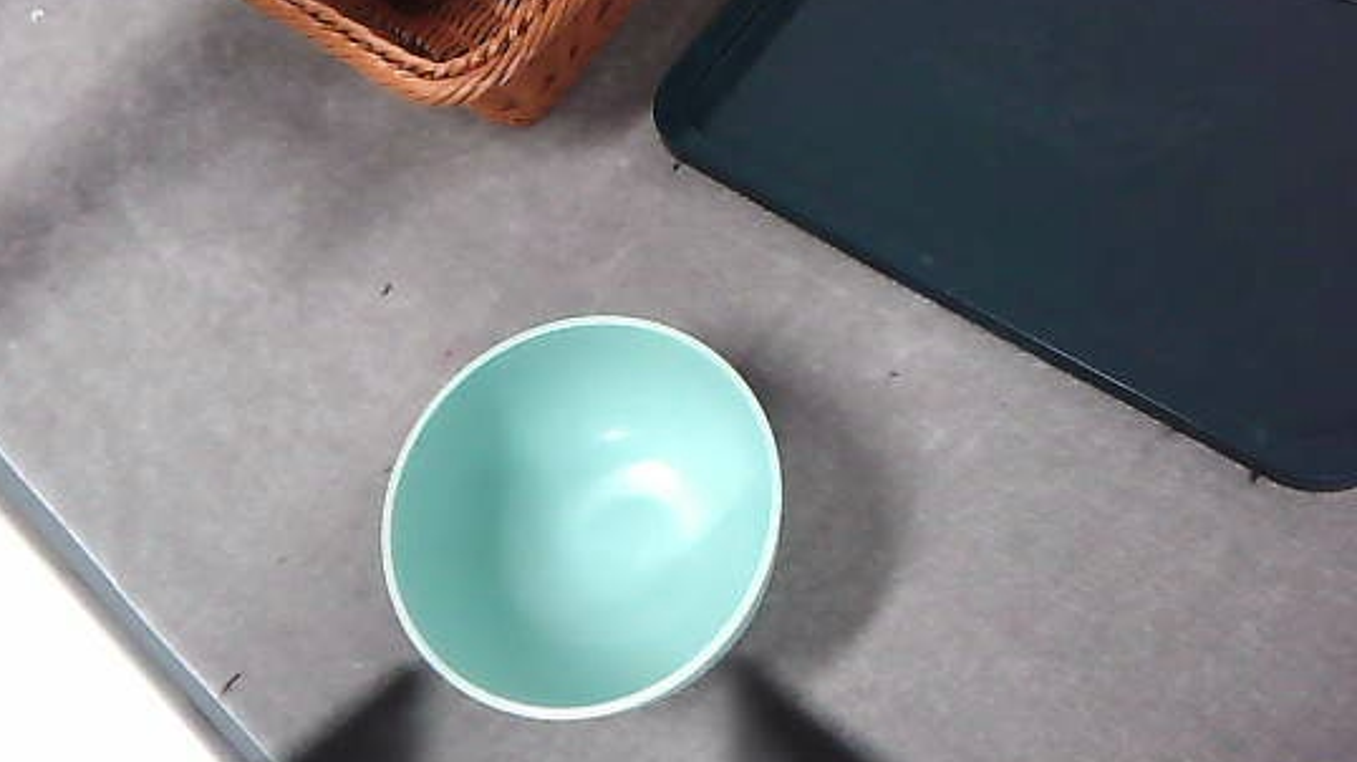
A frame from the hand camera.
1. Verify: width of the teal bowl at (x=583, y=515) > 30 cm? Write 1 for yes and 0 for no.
0
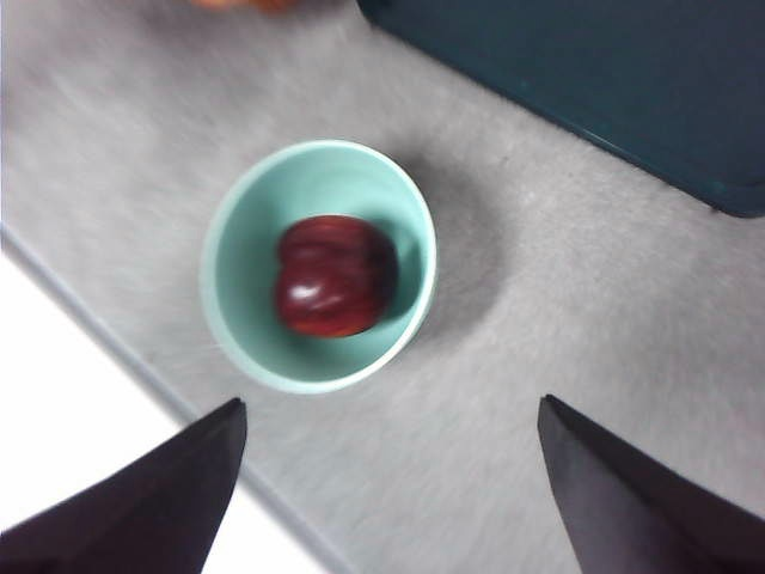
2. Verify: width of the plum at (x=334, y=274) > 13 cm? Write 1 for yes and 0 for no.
0
